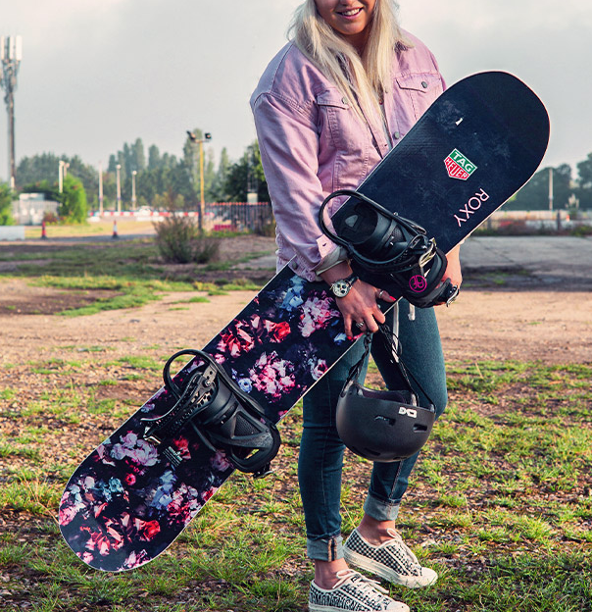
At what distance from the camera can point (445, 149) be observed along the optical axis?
90.7 inches

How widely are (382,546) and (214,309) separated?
21.3ft

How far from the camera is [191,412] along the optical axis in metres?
2.10

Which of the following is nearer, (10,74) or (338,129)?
(338,129)

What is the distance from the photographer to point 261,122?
208 centimetres

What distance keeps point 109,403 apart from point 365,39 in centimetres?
285

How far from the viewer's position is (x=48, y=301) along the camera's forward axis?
9829 mm

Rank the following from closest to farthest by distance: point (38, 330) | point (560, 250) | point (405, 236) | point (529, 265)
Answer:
1. point (405, 236)
2. point (38, 330)
3. point (529, 265)
4. point (560, 250)

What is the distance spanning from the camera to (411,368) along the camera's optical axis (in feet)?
7.33

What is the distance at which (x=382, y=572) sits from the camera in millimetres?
2387

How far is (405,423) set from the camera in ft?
6.65

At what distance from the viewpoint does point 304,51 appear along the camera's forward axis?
2.11 meters

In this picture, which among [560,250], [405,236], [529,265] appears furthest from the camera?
[560,250]

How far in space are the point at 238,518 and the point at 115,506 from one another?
2.19 feet

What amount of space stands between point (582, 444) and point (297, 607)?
1.94 m

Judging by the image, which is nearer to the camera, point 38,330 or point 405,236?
point 405,236

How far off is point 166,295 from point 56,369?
4895 mm

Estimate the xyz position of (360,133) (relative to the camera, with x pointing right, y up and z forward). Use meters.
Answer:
(0.18, 0.48, 2.13)

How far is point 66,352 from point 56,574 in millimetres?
3814

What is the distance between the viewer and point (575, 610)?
2145 millimetres

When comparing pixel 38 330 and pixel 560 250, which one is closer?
pixel 38 330

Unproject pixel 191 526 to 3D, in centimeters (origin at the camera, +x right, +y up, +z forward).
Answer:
(-38, -80, 286)

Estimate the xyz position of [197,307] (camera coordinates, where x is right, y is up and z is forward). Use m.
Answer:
(-1.14, -0.01, 8.96)
